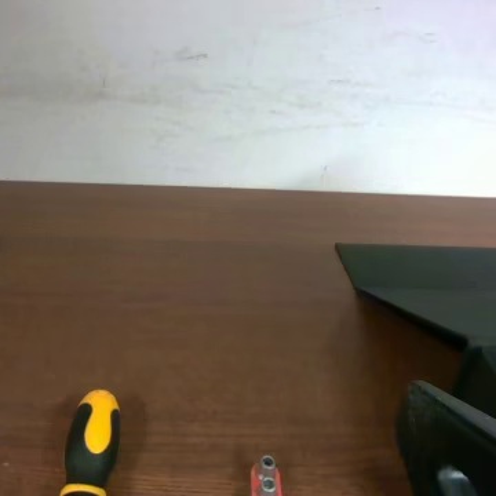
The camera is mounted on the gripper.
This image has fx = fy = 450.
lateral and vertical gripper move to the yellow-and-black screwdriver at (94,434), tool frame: 5.2 centimetres left, 13.0 centimetres down.
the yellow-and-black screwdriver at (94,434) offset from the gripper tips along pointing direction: 10.7 centimetres.
